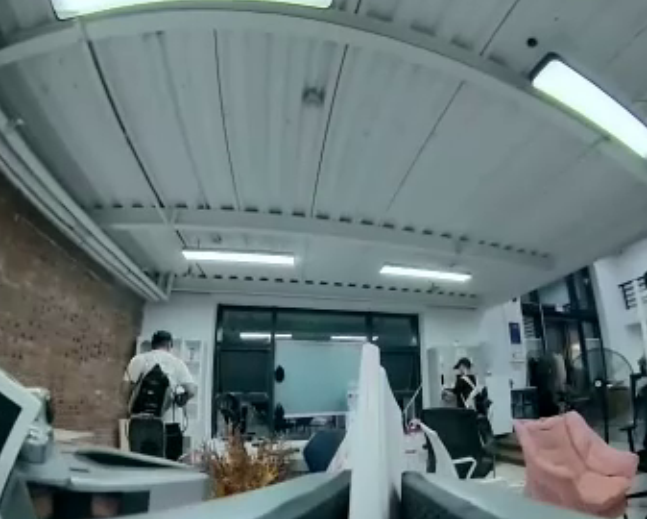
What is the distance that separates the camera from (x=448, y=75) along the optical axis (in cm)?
157.8

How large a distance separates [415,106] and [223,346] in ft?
13.060

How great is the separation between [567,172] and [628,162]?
1.773 ft

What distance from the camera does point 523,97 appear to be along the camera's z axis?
53.32 inches

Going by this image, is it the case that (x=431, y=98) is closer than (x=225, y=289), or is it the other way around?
(x=431, y=98)

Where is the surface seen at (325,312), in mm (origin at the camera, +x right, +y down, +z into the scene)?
(18, 850, 4699)

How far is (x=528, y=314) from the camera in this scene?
13.974 feet

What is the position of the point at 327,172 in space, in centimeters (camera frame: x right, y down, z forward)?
(2.1, -72.6, 245.9)

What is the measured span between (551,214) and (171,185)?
3.720m

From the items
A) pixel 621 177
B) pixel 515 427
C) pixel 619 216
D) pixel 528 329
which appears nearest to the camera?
pixel 515 427

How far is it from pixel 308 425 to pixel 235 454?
415.9cm

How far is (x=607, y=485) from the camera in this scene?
79.5 cm

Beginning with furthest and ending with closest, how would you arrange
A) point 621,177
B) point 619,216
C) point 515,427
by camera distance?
point 619,216, point 621,177, point 515,427

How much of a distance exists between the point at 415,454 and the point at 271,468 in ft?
12.551

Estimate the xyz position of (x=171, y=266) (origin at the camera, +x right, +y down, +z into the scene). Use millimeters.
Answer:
(-2177, 32, 4119)

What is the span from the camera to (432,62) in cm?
132.6

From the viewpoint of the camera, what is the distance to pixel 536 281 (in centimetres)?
360.3

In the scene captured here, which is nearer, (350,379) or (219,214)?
(219,214)

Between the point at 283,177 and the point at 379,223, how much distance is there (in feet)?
3.642

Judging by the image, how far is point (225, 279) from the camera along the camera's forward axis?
450.0 cm

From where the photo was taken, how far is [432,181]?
2419 mm

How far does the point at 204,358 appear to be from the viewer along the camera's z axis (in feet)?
13.166
